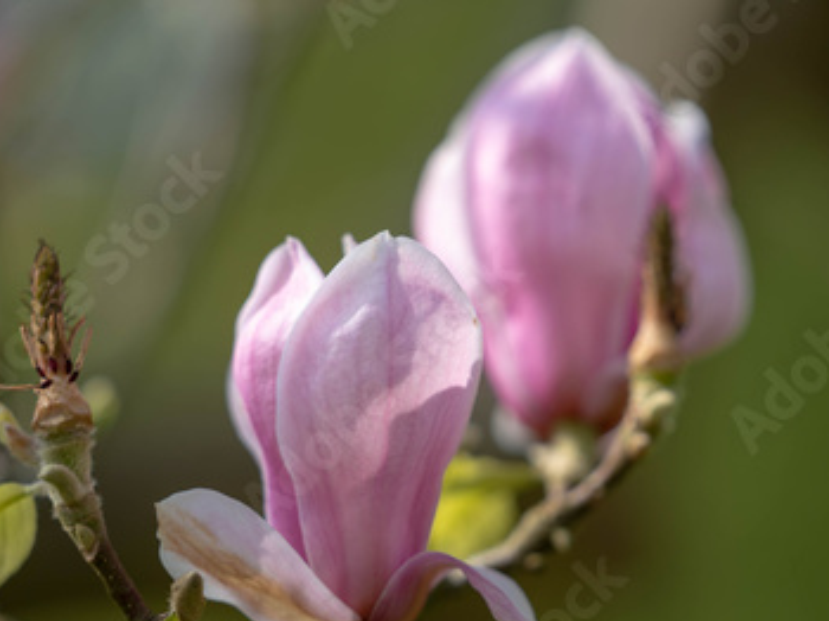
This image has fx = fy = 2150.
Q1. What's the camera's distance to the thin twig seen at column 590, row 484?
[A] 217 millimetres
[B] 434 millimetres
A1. [B] 434 millimetres

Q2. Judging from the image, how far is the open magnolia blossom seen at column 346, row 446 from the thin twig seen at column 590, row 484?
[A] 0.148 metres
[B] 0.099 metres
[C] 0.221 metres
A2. [B] 0.099 metres

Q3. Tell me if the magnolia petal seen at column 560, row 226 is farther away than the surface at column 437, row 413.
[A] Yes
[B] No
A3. [A] Yes

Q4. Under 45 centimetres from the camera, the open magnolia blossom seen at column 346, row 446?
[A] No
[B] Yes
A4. [B] Yes

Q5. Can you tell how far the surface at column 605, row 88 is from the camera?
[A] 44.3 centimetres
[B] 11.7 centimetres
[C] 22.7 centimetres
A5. [A] 44.3 centimetres

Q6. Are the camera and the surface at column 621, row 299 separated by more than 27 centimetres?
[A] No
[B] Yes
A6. [B] Yes

